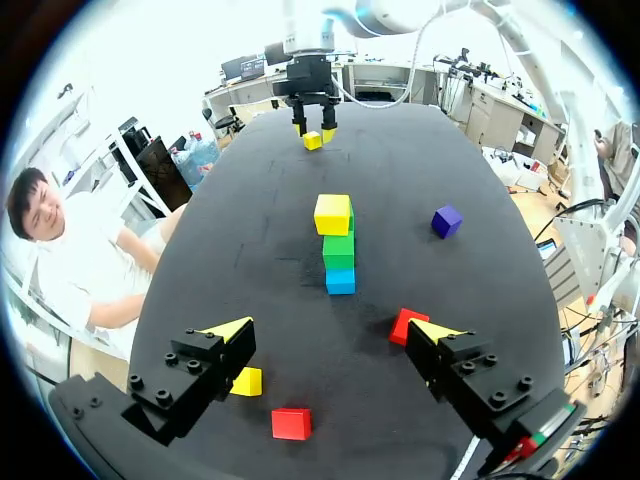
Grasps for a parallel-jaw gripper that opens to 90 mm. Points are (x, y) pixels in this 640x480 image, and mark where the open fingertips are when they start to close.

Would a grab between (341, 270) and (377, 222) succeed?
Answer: No

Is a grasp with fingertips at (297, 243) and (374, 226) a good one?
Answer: Yes

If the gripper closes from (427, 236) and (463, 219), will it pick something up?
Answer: Yes

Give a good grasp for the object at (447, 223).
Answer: [[430, 212], [458, 241]]

